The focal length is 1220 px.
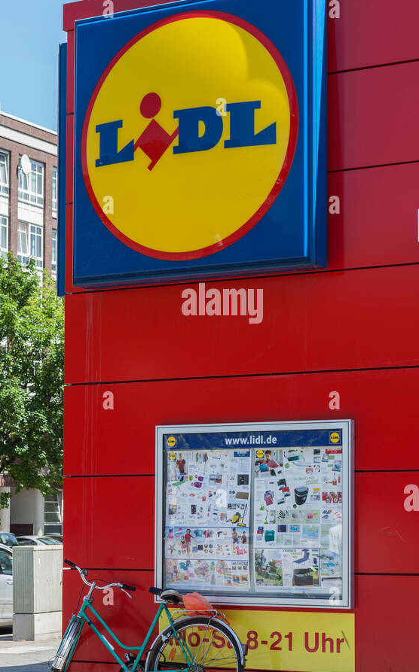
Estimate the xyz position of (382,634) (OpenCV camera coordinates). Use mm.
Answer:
(1296, 2242, 9091)

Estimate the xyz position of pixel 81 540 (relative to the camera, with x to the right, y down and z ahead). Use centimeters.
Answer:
(-111, 177, 1050)

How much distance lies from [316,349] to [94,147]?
270 cm

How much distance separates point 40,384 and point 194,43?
31.6m

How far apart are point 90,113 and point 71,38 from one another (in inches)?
39.0

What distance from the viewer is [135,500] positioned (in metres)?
10.3

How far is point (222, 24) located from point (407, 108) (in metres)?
1.75

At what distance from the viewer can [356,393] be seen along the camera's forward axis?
31.1 ft

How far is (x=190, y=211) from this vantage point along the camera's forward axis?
10067mm

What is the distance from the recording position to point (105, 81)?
10.6 meters

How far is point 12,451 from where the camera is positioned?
4081cm

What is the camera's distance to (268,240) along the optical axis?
31.7 feet

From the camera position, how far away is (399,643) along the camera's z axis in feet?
29.6

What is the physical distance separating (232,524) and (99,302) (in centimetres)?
235

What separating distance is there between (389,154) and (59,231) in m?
3.29

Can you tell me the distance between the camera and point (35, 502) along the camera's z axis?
52.8 meters

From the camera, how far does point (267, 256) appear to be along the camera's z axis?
31.7 feet

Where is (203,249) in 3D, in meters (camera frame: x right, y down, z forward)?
(-0.05, -0.71, 10.00)
